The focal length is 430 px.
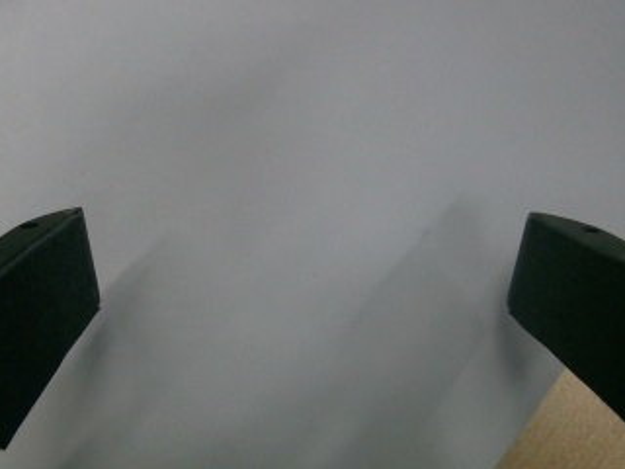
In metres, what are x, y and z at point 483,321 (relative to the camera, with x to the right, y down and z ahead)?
(0.042, 0.021, 0.108)

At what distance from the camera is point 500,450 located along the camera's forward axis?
98 millimetres

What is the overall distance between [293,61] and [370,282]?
72 millimetres

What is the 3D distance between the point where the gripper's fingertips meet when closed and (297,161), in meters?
0.024

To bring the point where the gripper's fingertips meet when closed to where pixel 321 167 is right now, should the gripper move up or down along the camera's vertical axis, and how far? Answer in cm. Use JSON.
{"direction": "up", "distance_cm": 2.1}

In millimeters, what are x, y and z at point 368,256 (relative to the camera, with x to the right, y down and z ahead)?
(14, 6, 111)

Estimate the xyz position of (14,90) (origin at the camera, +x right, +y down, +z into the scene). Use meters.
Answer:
(-0.090, -0.043, 0.119)

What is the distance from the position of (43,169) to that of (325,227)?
0.080m

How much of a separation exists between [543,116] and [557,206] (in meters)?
0.029

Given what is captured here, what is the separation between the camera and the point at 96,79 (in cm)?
12.3

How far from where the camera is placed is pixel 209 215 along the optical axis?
111 mm

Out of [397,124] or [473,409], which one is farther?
[397,124]

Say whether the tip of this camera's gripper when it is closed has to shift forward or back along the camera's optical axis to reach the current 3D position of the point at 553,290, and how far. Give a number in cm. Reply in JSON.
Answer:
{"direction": "back", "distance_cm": 3.3}

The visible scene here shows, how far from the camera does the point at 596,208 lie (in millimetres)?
122

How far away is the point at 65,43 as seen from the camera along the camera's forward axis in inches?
4.97

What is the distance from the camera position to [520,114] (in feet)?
0.430

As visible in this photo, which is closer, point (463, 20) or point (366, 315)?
point (366, 315)

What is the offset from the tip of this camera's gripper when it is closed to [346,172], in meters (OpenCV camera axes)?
(0.010, -0.019, 0.007)

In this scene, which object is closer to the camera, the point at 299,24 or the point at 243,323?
the point at 243,323

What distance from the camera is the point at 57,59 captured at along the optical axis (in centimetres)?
12.4

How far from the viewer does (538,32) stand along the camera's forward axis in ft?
0.468

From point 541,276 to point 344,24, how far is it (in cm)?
9.9

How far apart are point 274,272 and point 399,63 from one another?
7.7 centimetres

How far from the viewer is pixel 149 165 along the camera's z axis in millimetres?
114
